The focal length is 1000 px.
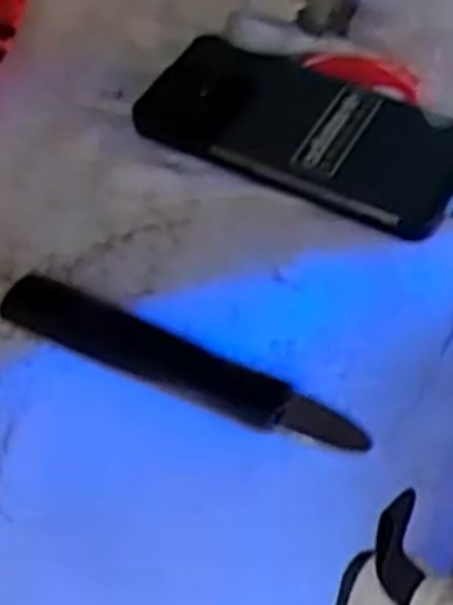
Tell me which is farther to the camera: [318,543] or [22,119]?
[22,119]

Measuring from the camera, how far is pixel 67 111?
535 millimetres

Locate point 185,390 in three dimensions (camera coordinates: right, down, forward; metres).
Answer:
(-0.017, 0.037, 0.421)

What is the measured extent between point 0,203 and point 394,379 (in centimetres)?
21.1

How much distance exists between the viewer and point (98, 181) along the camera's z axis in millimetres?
504

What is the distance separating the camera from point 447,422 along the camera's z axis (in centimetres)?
40.9

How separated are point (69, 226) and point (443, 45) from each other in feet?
0.671

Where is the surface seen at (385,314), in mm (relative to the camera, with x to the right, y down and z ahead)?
(72, 5, 451)

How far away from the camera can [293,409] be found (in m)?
0.409

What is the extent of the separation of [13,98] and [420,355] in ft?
0.857

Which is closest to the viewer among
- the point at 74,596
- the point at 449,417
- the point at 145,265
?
the point at 74,596

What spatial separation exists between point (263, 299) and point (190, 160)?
91 mm

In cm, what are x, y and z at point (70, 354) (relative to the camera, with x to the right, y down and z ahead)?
(-6.7, 2.2, 43.7)

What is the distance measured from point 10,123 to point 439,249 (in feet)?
0.763

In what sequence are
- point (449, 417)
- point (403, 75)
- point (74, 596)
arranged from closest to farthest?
point (74, 596)
point (449, 417)
point (403, 75)

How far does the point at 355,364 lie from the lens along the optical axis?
43.3 cm

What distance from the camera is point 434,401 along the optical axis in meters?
0.418

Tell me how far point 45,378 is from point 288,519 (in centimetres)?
12.1

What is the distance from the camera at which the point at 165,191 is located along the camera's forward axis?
1.613ft

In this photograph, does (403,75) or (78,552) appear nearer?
(78,552)

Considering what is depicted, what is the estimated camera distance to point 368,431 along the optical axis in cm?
40.5

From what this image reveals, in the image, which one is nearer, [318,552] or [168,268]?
[318,552]

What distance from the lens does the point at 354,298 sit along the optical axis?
18.03 inches
